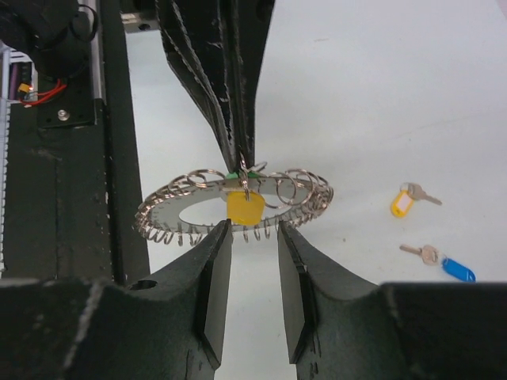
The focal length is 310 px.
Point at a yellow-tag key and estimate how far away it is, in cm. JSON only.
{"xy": [405, 202], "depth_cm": 43.1}
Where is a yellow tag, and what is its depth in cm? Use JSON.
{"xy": [244, 207], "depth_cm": 18.0}
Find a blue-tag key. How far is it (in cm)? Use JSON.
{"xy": [451, 269], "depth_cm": 40.3}
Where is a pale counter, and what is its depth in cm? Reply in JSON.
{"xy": [380, 95], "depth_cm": 49.4}
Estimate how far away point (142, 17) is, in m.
0.163
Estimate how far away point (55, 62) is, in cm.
39.9
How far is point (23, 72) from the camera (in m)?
0.437
